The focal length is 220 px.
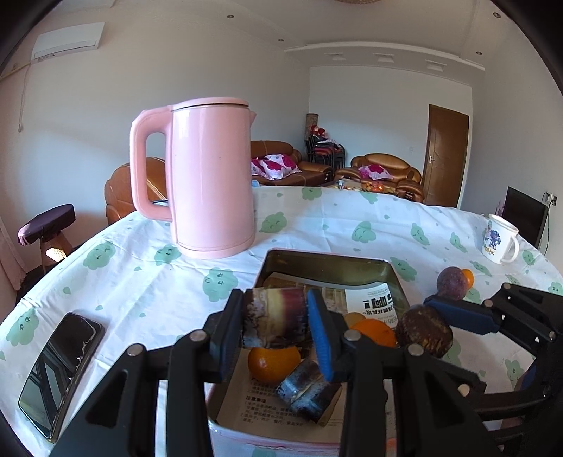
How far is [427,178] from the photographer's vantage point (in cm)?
330.9

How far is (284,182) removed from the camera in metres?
2.524

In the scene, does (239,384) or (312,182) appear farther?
(312,182)

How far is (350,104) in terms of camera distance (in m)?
3.584

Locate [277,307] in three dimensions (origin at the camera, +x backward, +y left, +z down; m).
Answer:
(-0.111, -0.001, 0.036)

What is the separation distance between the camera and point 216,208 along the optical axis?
0.291 meters

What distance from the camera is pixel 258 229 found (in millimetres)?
404

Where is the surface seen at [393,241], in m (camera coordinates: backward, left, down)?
(-0.371, -0.227, 0.001)

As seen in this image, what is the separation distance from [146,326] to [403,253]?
1.309ft

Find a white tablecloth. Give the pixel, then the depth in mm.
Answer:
(148, 281), 244 mm

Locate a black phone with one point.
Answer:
(60, 373)

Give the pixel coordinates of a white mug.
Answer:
(500, 239)

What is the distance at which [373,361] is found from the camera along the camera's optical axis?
0.061 meters

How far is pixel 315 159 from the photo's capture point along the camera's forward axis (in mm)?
3908

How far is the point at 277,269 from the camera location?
263 millimetres

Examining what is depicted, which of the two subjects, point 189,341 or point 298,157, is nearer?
point 189,341

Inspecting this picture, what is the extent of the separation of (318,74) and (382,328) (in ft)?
17.051

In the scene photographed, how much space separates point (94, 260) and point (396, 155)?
4.514m

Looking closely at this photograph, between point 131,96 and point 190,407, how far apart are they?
2576 mm

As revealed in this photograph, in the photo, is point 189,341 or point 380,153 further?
point 380,153
